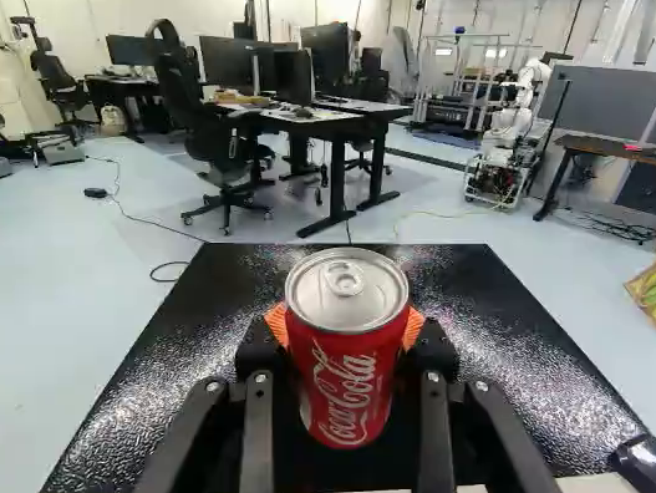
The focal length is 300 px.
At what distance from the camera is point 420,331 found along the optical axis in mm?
149

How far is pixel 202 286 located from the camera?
0.384 metres

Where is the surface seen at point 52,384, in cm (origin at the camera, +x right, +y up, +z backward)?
(-102.3, -51.3, -111.6)

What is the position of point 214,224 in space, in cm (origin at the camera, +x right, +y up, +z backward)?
(-83.6, 15.7, -226.6)

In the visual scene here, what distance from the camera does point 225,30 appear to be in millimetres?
5195

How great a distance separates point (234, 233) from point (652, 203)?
11.253 feet

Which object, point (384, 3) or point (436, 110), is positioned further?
point (384, 3)

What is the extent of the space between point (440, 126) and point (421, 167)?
235.5 cm

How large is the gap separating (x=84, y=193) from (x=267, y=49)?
201.3cm

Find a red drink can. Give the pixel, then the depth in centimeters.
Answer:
(346, 376), 12.7 centimeters

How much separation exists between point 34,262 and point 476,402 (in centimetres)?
244.8

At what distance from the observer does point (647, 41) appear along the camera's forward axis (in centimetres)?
263.3

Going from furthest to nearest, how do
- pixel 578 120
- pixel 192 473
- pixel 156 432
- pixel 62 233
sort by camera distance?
pixel 578 120
pixel 62 233
pixel 156 432
pixel 192 473

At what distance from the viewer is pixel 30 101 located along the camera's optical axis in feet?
14.707

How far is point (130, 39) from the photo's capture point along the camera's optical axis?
11.934ft

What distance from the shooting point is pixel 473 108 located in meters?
5.211

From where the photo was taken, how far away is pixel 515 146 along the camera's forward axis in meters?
2.551

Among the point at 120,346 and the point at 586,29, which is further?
the point at 586,29
